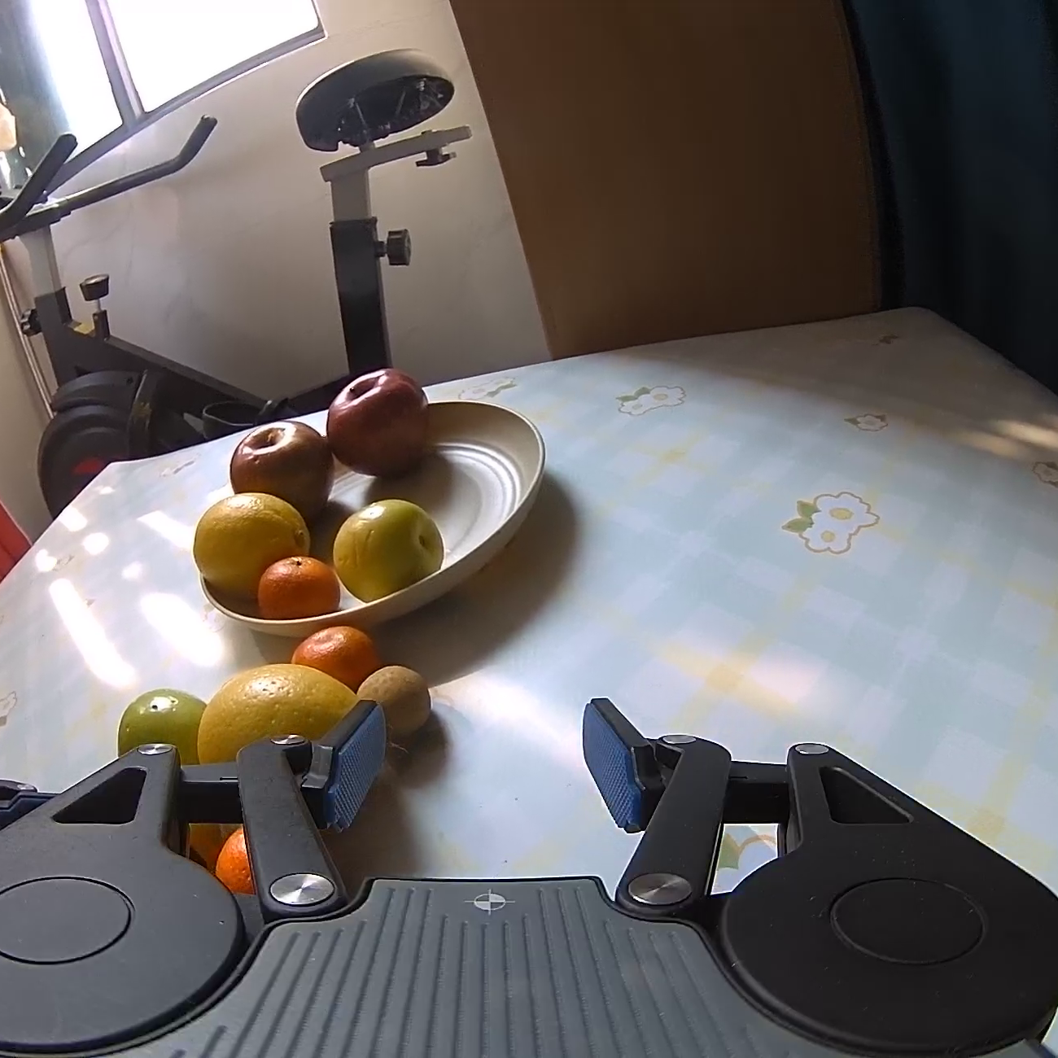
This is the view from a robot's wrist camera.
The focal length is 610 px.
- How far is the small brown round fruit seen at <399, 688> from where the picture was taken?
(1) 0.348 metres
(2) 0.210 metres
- 2
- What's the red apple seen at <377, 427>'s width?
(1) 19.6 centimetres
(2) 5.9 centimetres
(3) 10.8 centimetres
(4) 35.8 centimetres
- 2
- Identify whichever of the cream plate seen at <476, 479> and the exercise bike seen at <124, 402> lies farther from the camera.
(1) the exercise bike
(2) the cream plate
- 1
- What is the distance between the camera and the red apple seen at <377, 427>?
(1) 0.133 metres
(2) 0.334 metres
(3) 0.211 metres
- 2
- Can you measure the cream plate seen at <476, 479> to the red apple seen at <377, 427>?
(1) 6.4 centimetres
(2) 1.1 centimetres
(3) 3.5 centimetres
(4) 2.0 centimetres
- 1
